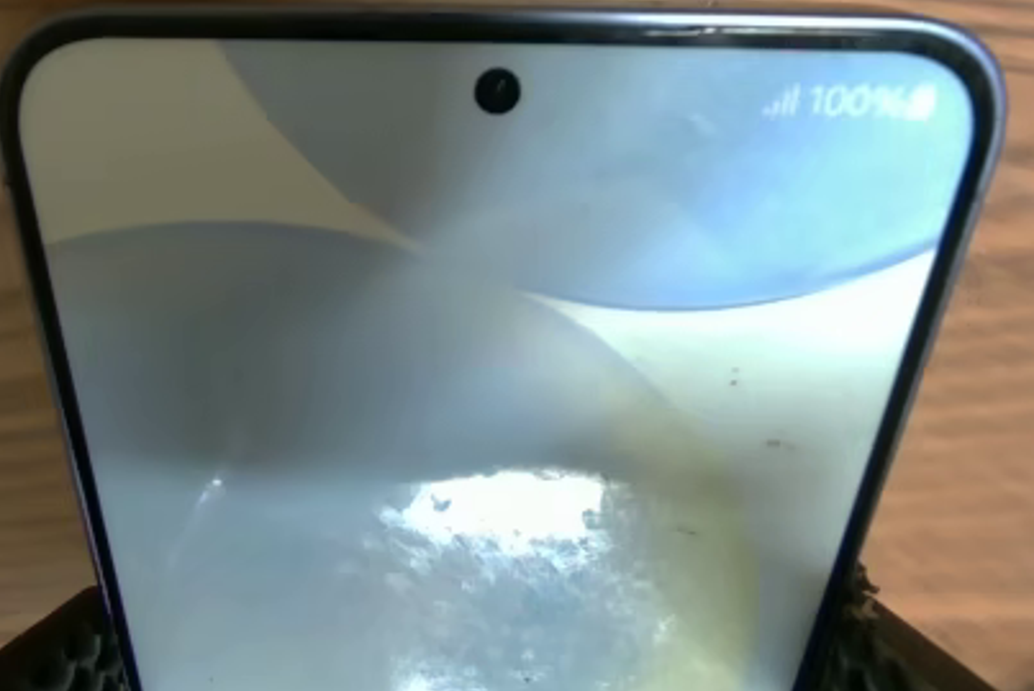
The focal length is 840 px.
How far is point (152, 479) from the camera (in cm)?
7.7
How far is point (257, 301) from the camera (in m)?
0.069
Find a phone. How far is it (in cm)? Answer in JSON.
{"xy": [491, 273], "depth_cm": 6.7}
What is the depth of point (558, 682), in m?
0.085
